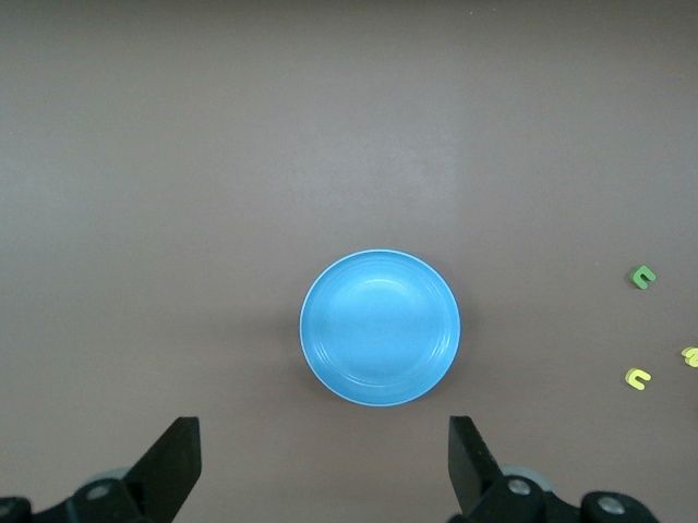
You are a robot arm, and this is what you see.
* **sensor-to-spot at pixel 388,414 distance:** 553 mm
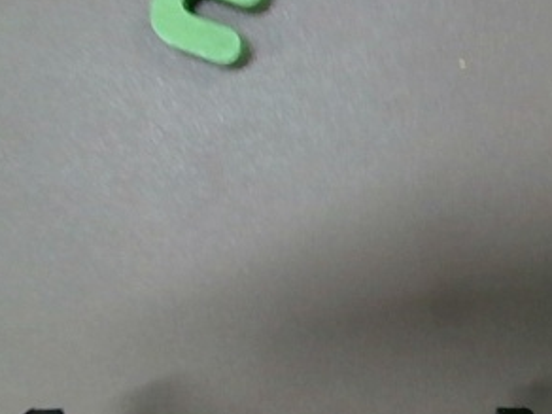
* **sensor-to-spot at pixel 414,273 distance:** 173 mm
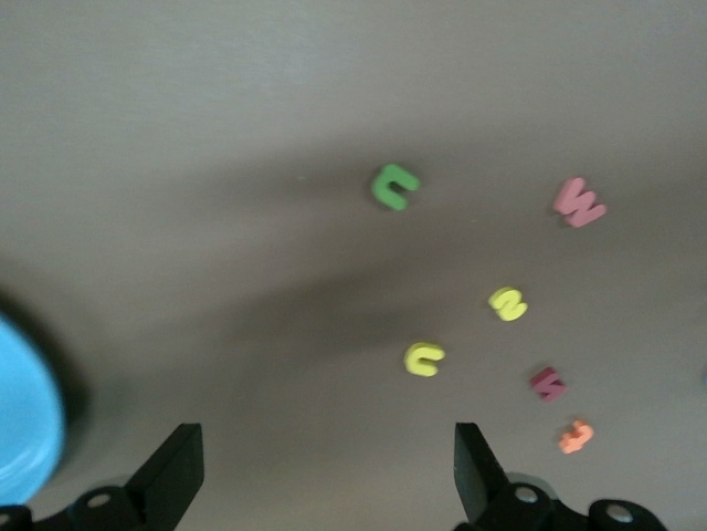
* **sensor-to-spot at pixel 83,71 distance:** 229 mm
